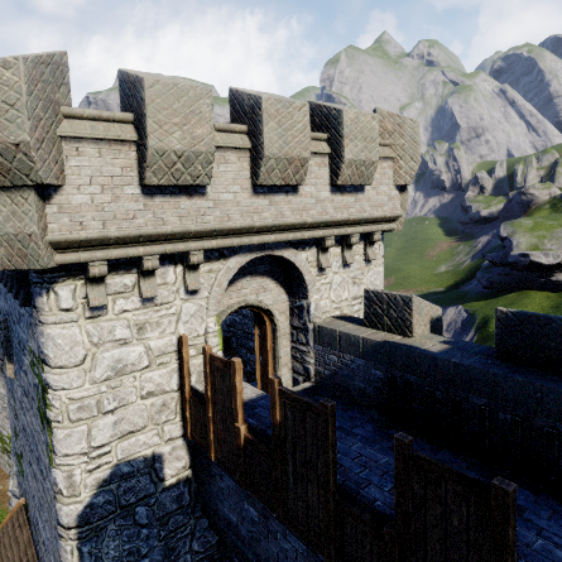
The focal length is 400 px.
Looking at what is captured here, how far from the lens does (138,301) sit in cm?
778

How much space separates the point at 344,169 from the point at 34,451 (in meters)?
10.1

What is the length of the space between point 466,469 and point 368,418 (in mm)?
2183

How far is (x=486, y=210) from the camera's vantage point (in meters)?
74.3

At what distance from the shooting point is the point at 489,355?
8468 millimetres

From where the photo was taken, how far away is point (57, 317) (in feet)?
22.5

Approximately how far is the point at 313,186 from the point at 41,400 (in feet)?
24.9

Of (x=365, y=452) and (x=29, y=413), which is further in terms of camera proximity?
(x=29, y=413)

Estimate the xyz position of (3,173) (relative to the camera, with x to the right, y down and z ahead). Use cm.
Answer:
(-420, -162, 558)

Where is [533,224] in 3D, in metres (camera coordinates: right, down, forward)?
(26.97, -6.40, 46.67)

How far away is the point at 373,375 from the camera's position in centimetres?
972

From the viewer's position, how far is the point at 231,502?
8.08 metres

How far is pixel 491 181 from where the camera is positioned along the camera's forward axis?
81411mm

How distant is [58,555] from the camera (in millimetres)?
7947

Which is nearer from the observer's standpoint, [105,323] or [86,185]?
[86,185]

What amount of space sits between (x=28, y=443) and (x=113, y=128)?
8.70 m

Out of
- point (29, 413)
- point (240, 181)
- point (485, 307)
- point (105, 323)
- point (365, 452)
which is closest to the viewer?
point (365, 452)

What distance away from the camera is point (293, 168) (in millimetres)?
8909

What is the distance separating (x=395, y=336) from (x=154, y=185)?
6.31 m

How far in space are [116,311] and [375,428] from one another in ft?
19.4

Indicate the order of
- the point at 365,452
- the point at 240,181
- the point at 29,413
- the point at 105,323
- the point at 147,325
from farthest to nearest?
the point at 29,413
the point at 240,181
the point at 147,325
the point at 105,323
the point at 365,452

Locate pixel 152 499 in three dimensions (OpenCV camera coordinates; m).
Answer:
(-2.71, 4.50, 8.49)
